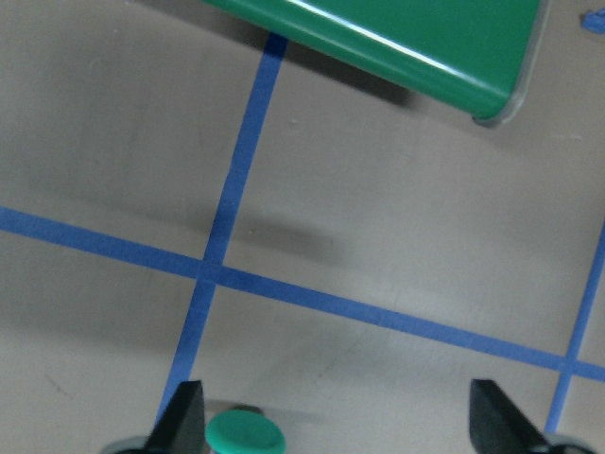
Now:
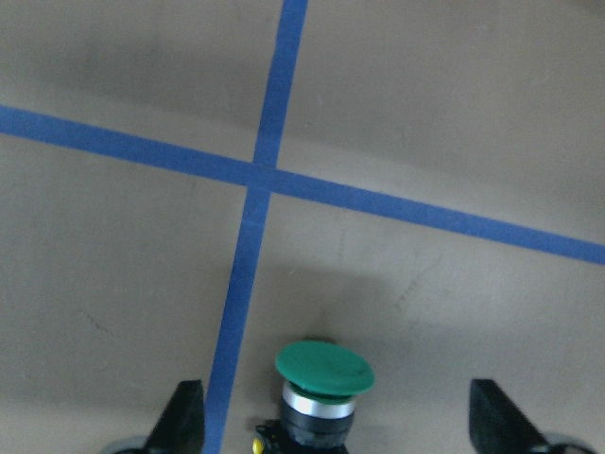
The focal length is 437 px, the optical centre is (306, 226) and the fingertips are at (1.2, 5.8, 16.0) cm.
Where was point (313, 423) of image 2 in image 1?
out of view
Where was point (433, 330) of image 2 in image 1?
[346, 403]
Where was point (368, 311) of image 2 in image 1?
[291, 386]
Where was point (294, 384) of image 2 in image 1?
[217, 452]
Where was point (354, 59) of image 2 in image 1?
[295, 180]
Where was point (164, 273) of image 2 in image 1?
[119, 348]
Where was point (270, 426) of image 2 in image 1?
out of view
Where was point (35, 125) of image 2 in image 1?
[22, 222]
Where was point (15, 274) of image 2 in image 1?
out of view
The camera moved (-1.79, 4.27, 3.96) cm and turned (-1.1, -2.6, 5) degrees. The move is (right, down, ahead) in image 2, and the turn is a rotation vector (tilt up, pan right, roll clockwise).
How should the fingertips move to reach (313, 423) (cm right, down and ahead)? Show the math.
Match in image 1: out of view, so can't triangulate
Estimated depth ≈ 15.9 cm
Right of the camera = (x − centre x) × depth ÷ focal length = (313 − 306) × 15.9 ÷ 437 = 0.3 cm
Down from the camera = (y − centre y) × depth ÷ focal length = (423 − 226) × 15.9 ÷ 437 = 7.2 cm
Offset = (right, down, depth) − fingertips = (0.3, 7.2, 15.9) − (1.2, 5.8, 16.0) = (-0.9, 1.4, -0.1) cm
If I closed now, would that point be between the fingertips? maybe
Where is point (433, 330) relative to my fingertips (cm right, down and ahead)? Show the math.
Match in image 1: (346, 403)
Lens distortion: small
With the camera's turn undone = (346, 403) rotated by (1.1, 2.6, -5) degrees = (381, 389)
Parallax in y = 389 − 330 = 59 px
Pixels from centre = 389 − 226 = 163 px
Depth = (focal length × move down − pixels from centre × move ahead) ÷ parallax = (437 × 4.27 − 163 × 3.96) ÷ 59 = (1865.99 − 645.48) ÷ 59 = 1220.51 ÷ 59 = 20.7 cm
Right of the camera = (x − centre x) × depth ÷ focal length = (433 − 306) × 20.7 ÷ 437 = 6.0 cm
Down from the camera = (y − centre y) × depth ÷ focal length = (330 − 226) × 20.7 ÷ 437 = 4.9 cm
Offset = (right, down, depth) − fingertips = (6.0, 4.9, 20.7) − (1.2, 5.8, 16.0) = (4.8, -0.9, 4.7) cm
If I closed now, would that point be between the fingertips? no
